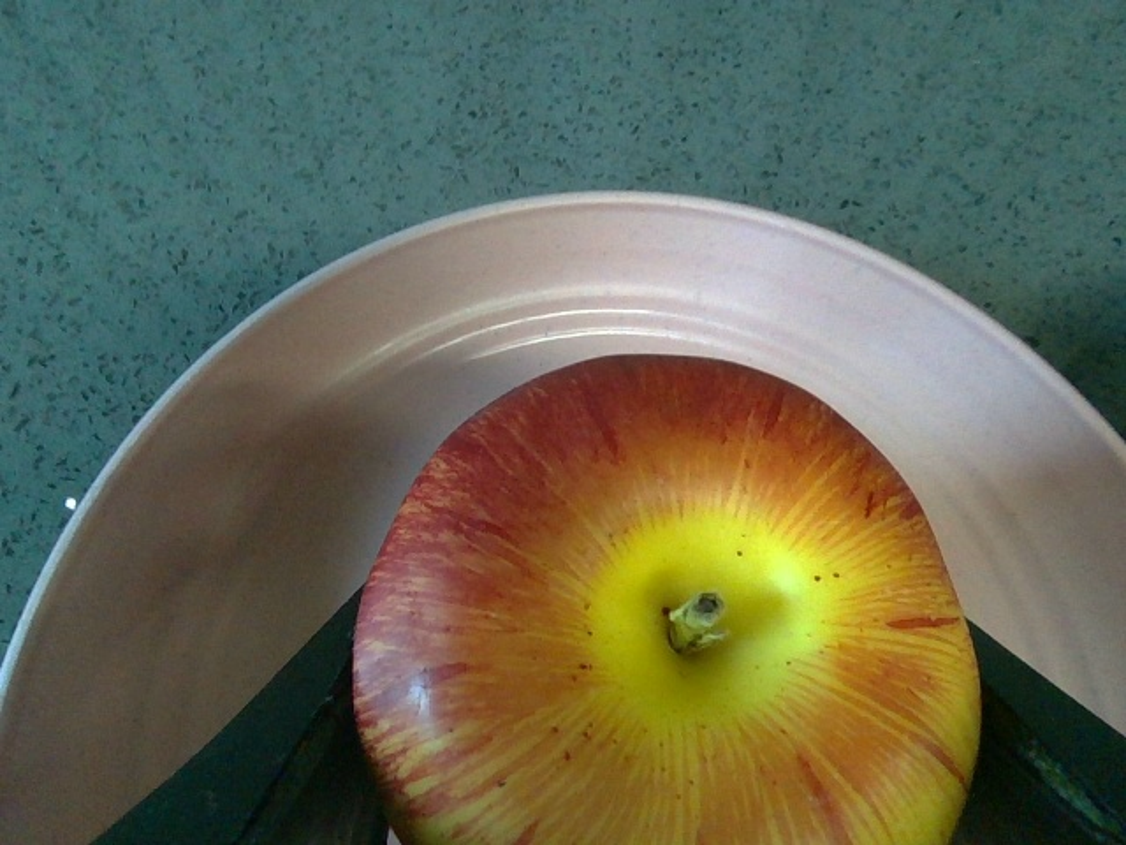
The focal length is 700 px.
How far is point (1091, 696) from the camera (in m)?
0.123
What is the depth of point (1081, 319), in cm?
17.5
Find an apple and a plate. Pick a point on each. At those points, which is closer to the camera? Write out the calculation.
Apple: at (662, 615), depth ≈ 7.1 cm
Plate: at (233, 523), depth ≈ 12.9 cm
Compare the depths: 7.1 < 12.9
Closer to the camera: apple
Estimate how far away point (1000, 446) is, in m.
0.135
